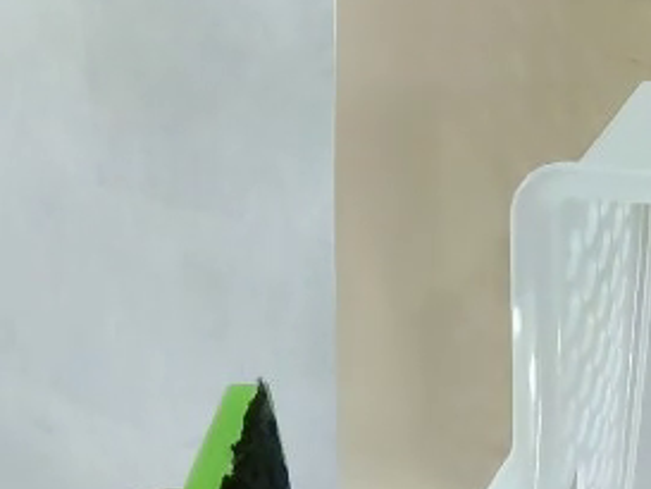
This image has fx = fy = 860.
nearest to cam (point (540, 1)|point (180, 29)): point (540, 1)
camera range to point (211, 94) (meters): 1.36
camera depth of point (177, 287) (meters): 1.60
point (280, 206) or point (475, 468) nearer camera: point (475, 468)
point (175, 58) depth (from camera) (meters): 1.36
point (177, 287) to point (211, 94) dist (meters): 0.41
